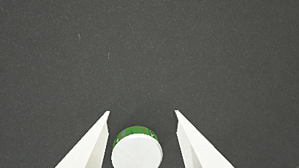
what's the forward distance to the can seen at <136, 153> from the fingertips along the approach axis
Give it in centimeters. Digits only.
3.0

